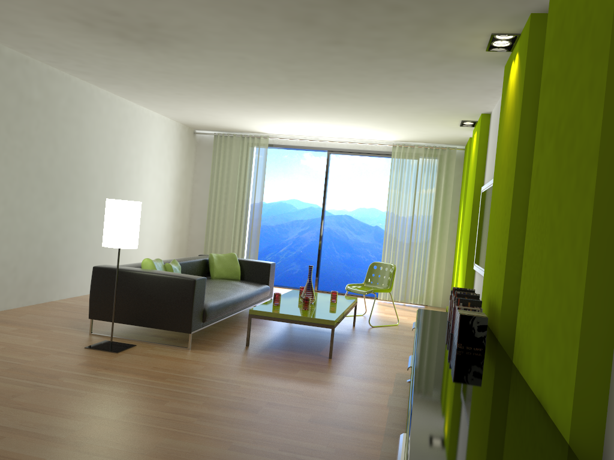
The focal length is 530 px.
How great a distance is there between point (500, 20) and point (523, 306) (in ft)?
6.36

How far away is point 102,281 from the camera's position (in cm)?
478

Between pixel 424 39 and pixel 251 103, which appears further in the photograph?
pixel 251 103

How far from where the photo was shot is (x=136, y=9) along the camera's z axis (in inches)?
153

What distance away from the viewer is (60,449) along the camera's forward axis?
258cm

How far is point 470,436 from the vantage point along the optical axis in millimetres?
1703

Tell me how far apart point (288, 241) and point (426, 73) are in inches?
423

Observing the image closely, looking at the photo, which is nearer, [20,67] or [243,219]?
[20,67]

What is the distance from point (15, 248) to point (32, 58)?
199 cm

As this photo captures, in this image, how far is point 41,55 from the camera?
17.7 feet

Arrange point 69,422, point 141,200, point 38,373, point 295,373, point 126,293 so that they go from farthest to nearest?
point 141,200 → point 126,293 → point 295,373 → point 38,373 → point 69,422

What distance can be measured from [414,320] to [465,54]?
3.98m

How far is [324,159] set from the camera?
50.1 feet

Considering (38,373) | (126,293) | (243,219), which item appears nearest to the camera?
(38,373)

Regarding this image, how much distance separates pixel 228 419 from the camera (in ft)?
10.3

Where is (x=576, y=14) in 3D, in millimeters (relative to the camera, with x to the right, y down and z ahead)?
(1095, -876, 2161)

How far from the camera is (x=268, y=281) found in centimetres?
686

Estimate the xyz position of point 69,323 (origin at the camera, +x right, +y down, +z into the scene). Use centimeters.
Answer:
(-231, 91, 518)

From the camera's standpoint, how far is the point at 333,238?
15.3 m

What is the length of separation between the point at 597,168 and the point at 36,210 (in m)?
5.66

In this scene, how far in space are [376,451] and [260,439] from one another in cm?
64

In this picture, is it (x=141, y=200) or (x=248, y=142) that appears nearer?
(x=141, y=200)

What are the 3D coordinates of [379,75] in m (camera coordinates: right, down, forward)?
(0.68, -1.45, 5.00)
